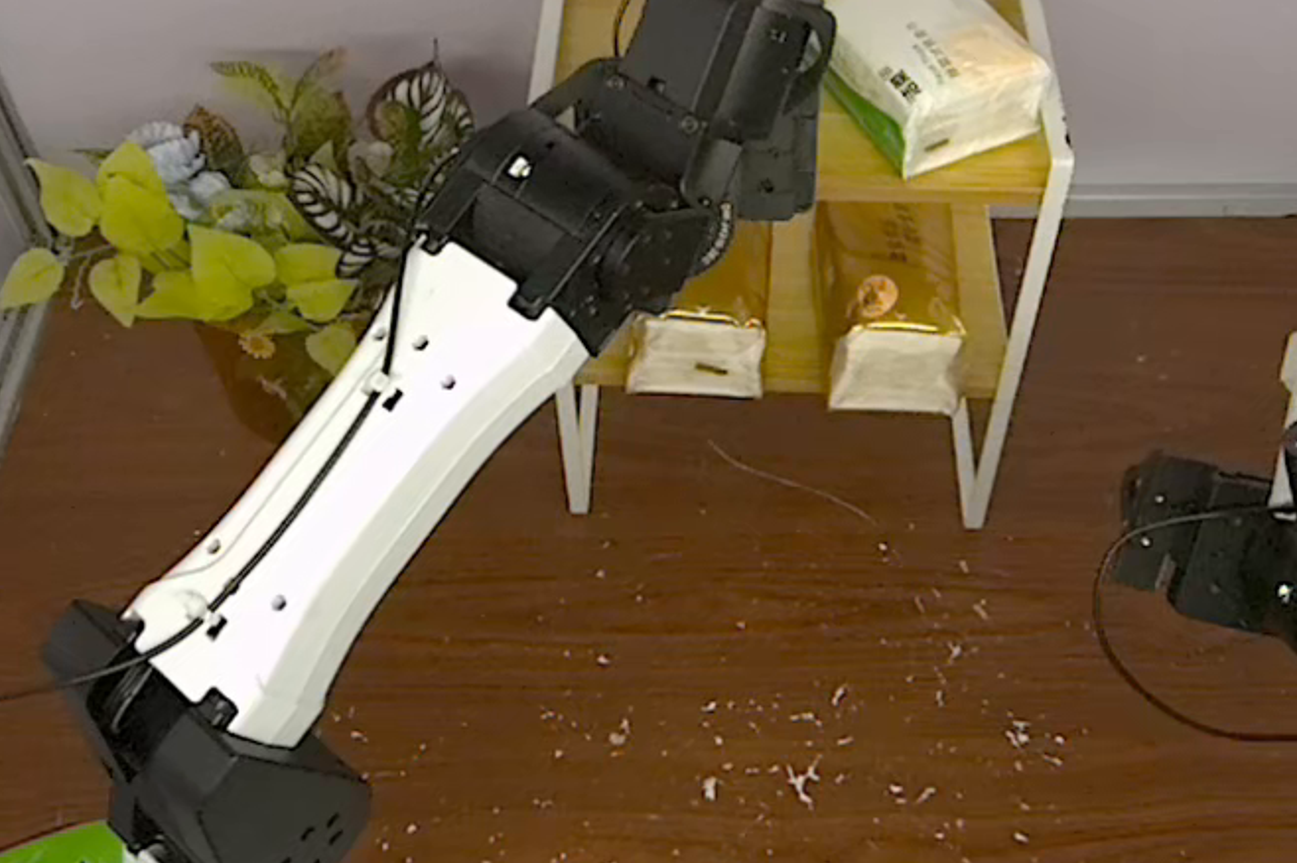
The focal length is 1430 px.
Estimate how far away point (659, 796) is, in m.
0.907
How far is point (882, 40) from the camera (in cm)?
78.4
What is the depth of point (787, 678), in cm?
95.7
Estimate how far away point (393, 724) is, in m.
0.935
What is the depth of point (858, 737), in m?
0.928
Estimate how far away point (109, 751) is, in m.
0.509
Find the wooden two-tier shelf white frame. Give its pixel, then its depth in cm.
(913, 292), 84.6 cm
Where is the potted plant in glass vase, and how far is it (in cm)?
(245, 211), 93.7 cm
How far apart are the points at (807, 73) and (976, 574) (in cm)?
47.0
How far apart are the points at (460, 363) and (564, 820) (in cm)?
50.1
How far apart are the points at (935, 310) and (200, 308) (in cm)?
45.4
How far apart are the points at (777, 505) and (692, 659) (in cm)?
14.4
